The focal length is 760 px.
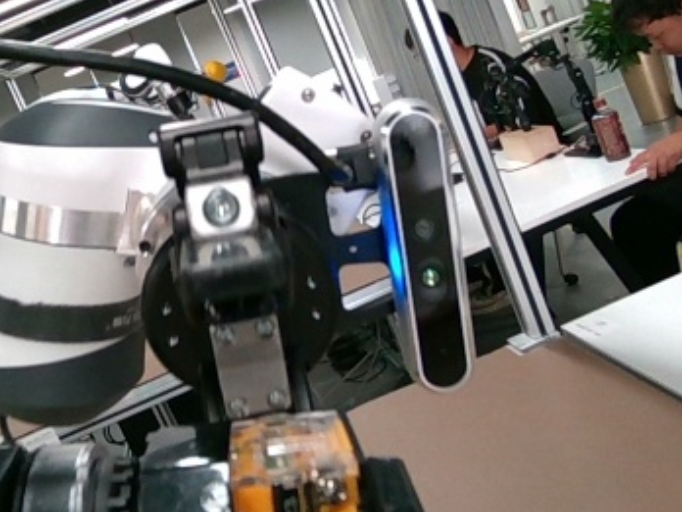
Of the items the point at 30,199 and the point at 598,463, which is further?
the point at 598,463

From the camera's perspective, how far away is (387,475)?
14.6 centimetres

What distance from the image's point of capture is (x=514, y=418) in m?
1.055

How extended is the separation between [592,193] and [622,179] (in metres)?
0.085

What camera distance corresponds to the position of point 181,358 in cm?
25.8

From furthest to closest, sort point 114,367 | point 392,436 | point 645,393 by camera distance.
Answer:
point 392,436 > point 645,393 > point 114,367

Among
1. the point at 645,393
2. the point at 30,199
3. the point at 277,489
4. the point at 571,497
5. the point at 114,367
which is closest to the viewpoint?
the point at 277,489

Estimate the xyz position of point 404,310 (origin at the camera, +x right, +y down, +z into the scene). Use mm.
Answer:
(23, 20, 292)

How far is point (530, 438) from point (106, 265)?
78.5 centimetres

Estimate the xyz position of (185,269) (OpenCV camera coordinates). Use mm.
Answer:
(-43, 4, 207)

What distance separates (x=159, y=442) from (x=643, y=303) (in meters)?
1.214

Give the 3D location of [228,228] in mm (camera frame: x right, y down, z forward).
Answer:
(-32, -8, 211)

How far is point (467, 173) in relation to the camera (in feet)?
3.900

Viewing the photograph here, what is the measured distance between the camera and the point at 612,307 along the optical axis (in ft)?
4.172

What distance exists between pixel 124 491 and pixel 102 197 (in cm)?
20.0

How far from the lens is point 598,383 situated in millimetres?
1063

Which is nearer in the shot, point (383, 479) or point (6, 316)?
point (383, 479)

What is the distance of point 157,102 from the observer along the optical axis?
363mm

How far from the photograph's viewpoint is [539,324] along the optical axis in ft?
4.047

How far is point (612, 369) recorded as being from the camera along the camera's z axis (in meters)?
1.085

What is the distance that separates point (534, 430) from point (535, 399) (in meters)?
0.081

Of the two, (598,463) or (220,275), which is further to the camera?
(598,463)
